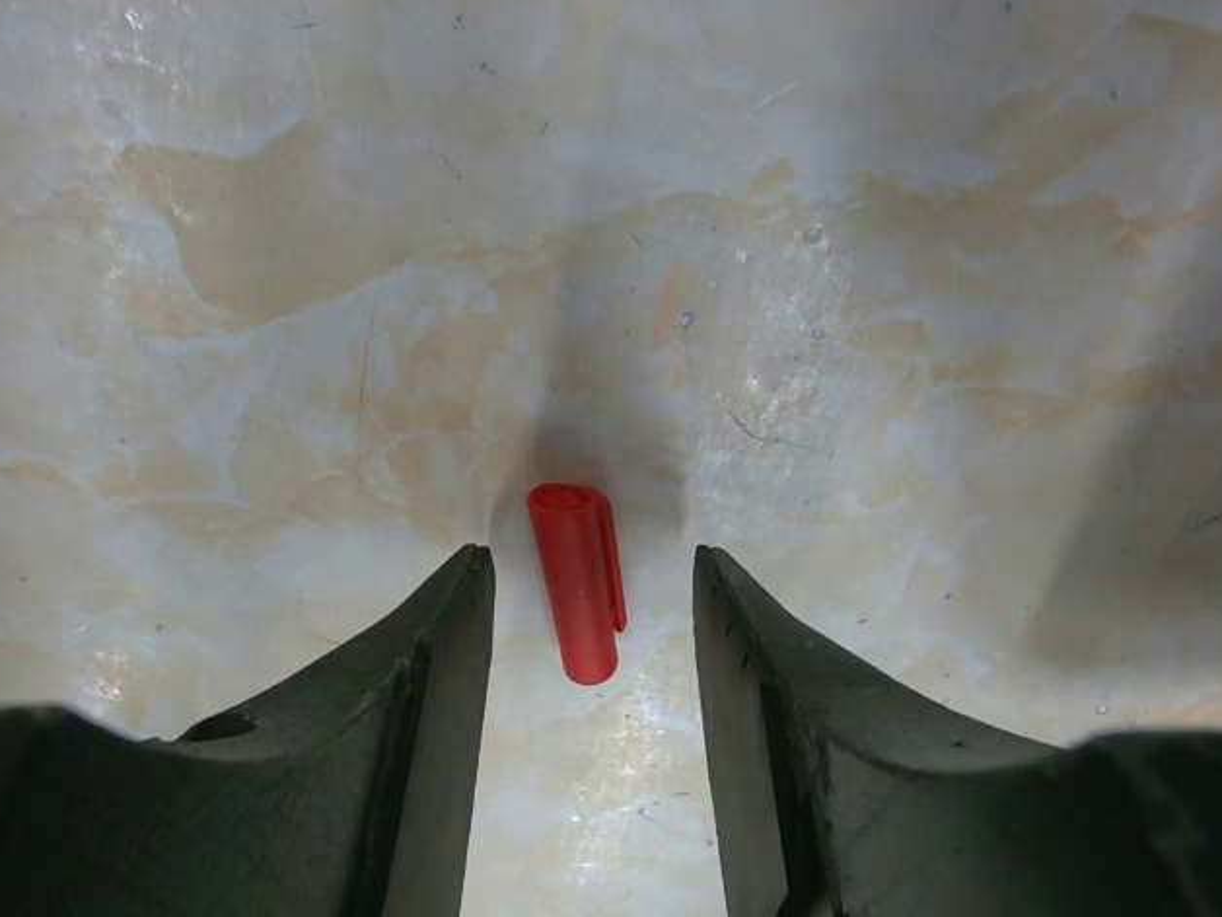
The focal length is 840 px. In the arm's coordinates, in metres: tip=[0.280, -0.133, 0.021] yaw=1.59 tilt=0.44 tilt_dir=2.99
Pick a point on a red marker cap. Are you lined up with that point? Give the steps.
Red marker cap: at (573, 522)
Going straight down, the gripper lands at: (589, 556)
Offset right in the image ≈ -0.004 m
Offset up in the image ≈ 0.008 m
Image right, in the arm's axes = (cos(yaw), sin(yaw)) = (cos(1.59), sin(1.59)) = (-0.019, 1.000)
Image up, in the arm's axes = (-sin(yaw), cos(yaw)) = (-1.000, -0.019)
Move = offset right × image right + offset up × image up = -0.004 × (-0.019, 1.000) + 0.008 × (-1.000, -0.019) = (-0.008, -0.004) m
New position = tip + move = (0.280, -0.133) + (-0.008, -0.004) = (0.272, -0.137) m
Distance to move = √((-0.008)² + (-0.004)²) = 0.009 m
Lined up (within 0.02 m)? 0.009 < 0.02, so yes
